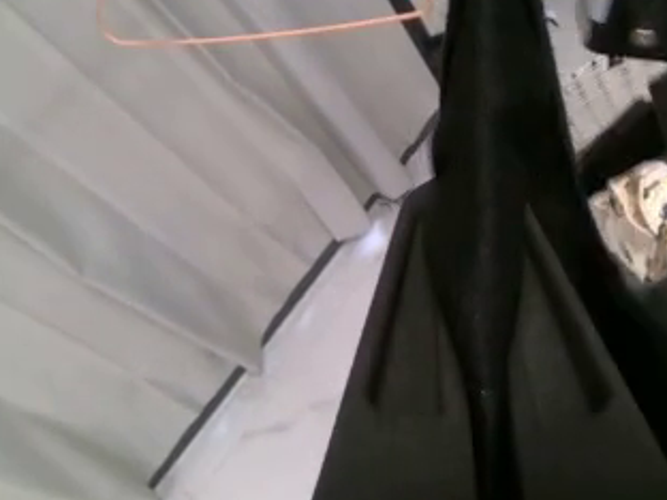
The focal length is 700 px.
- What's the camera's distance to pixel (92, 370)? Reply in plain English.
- It's about 5 ft away.
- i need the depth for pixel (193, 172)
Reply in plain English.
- Around 5 ft.
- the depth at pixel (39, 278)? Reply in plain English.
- 4 ft from the camera.
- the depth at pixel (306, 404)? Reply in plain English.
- Roughly 5 ft.
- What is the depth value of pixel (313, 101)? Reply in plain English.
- Pixel (313, 101) sits about 5 ft away.
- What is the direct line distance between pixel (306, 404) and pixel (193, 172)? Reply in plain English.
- Close to 2 ft.
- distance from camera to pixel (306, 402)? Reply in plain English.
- I'd say 5 ft.
